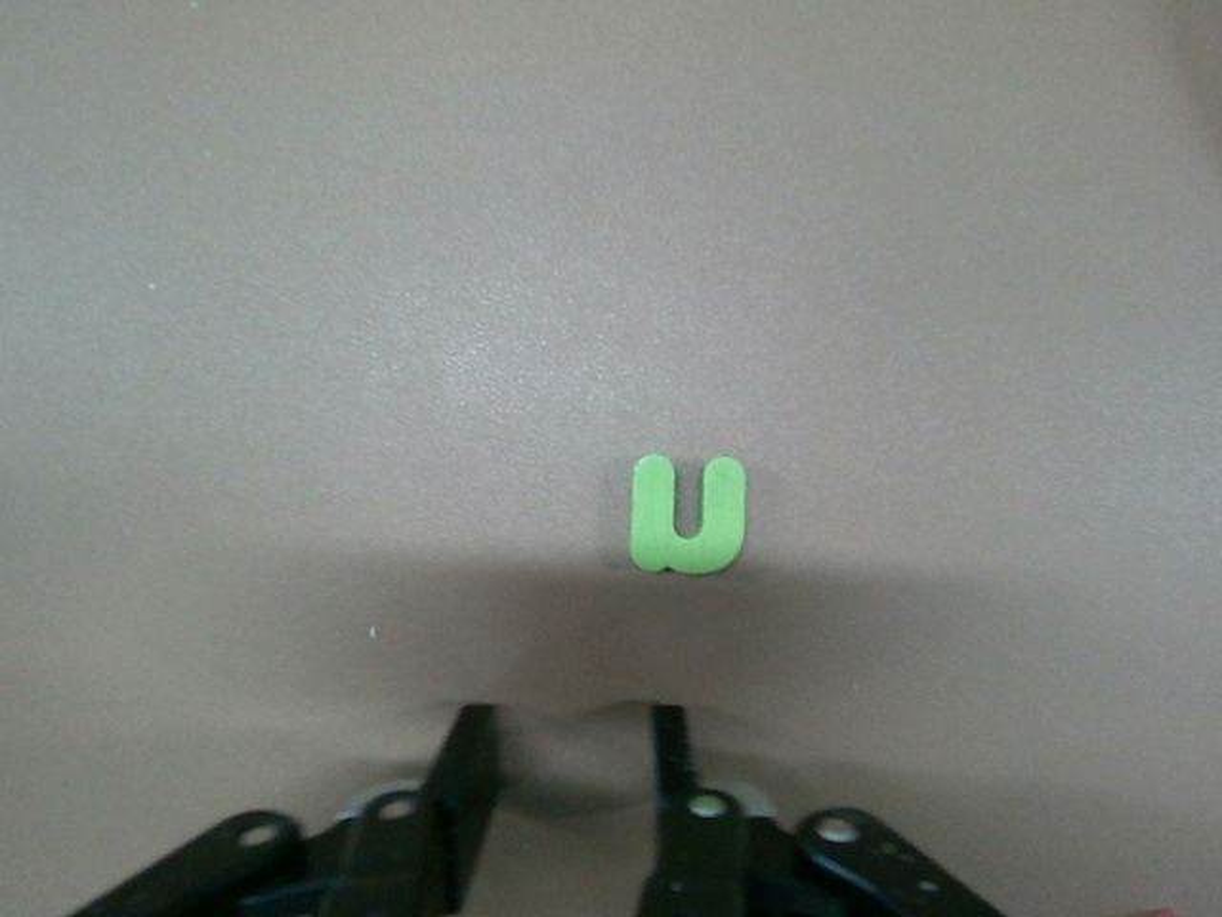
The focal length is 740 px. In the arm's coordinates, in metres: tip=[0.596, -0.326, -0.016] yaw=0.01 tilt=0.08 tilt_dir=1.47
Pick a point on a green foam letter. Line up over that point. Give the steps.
Green foam letter: at (659, 549)
Spot straight below the gripper: (570, 746)
Offset right in the picture ≈ 0.019 m
Offset up in the picture ≈ 0.045 m
Picture right, in the arm's axes = (cos(yaw), sin(yaw)) = (cos(0.01), sin(0.01)) = (1.000, 0.010)
Picture up, in the arm's axes = (-sin(yaw), cos(yaw)) = (-0.010, 1.000)
Move = offset right × picture right + offset up × picture up = 0.019 × (1.000, 0.010) + 0.045 × (-0.010, 1.000) = (0.019, 0.045) m
Goal = tip + move = (0.596, -0.326) + (0.019, 0.045) = (0.615, -0.281) m
Length of the move = √(0.019² + 0.045²) = 0.049 m
Lined up already (within 0.02 m)? 0.049 ≥ 0.02, so no
